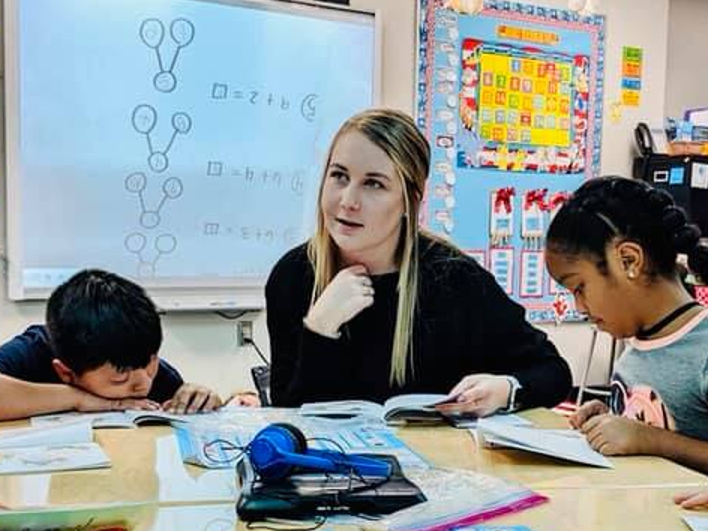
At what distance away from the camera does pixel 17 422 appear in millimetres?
1826

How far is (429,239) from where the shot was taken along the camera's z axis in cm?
217

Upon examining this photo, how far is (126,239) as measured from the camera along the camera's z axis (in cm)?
371

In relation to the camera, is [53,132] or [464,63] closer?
[53,132]

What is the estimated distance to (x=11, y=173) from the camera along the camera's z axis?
137 inches

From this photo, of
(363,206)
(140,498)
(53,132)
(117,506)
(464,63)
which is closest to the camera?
(117,506)

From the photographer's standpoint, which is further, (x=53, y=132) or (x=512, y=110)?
(x=512, y=110)

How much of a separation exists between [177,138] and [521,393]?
2256 mm

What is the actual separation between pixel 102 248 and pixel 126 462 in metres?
2.31

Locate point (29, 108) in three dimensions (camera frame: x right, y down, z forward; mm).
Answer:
(-1110, -534, 3521)

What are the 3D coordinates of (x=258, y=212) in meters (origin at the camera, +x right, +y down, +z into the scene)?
(-0.37, -0.21, 3.97)

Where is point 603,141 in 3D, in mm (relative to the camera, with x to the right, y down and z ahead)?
(1254, -619, 4971)

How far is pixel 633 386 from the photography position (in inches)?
71.3

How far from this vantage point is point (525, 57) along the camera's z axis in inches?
182

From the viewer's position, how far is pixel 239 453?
1.49m

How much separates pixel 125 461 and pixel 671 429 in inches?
35.9

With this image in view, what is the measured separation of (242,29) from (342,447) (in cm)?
271

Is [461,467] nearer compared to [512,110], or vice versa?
[461,467]

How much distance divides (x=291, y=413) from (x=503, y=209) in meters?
2.94

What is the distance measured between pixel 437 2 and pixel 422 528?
3561 millimetres

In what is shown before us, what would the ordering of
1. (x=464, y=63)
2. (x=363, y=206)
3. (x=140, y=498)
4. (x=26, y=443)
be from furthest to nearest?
1. (x=464, y=63)
2. (x=363, y=206)
3. (x=26, y=443)
4. (x=140, y=498)

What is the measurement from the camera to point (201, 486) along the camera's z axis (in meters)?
1.31

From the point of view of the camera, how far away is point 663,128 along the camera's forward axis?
16.9 feet
